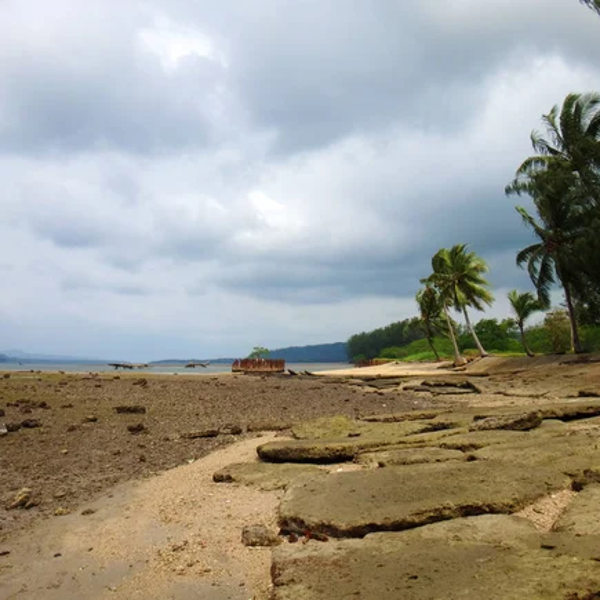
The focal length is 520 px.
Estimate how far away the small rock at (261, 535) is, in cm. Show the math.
Edge pixels: (241, 536), (280, 536)
Real span ≈ 33.8 cm
Apparent span = 280 − 241 = 39 px
Distance from the camera = focal length × real span ÷ apparent span = 520 × 33.8 ÷ 39 = 450.7 cm
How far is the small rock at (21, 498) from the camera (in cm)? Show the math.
Edge pixels: (8, 504), (35, 504)
Real span ≈ 34.1 cm
Apparent span = 35 − 8 = 27 px
Distance from the camera = focal length × real span ÷ apparent span = 520 × 34.1 ÷ 27 = 656.7 cm
